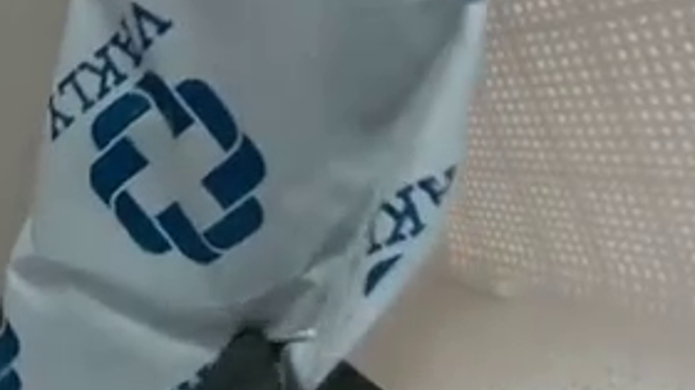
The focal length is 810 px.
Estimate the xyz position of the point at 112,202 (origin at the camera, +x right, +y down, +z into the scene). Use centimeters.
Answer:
(-3.4, 0.1, 11.4)

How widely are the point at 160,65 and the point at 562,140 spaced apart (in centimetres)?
13.2

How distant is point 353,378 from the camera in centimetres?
9.2

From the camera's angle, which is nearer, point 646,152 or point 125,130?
point 125,130

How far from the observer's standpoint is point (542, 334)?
0.242m

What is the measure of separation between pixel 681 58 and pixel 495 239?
0.299ft

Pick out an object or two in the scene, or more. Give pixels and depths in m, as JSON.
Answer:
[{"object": "blue-white packet", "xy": [179, 170], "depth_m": 0.110}]

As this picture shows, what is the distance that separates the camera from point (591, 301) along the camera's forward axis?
0.236 m

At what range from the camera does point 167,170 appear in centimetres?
11.1

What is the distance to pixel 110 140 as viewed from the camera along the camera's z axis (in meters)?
0.113

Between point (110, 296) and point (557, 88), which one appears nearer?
point (110, 296)

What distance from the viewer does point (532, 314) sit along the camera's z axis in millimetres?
252

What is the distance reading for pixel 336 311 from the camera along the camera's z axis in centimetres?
10.3

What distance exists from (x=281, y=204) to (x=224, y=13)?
0.026m

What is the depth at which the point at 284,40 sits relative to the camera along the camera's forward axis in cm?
10.1

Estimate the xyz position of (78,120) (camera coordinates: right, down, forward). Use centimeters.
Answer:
(-3.9, -1.1, 11.4)

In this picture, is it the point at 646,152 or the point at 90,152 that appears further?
the point at 646,152
